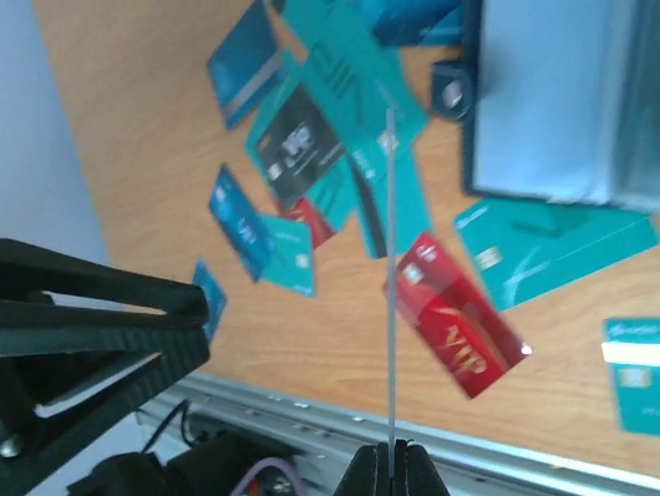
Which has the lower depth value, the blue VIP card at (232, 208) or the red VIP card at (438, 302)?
The red VIP card is closest.

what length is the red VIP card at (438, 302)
Probably 8.5 cm.

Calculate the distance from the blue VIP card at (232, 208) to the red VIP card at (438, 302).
My estimate is 20.8 cm.

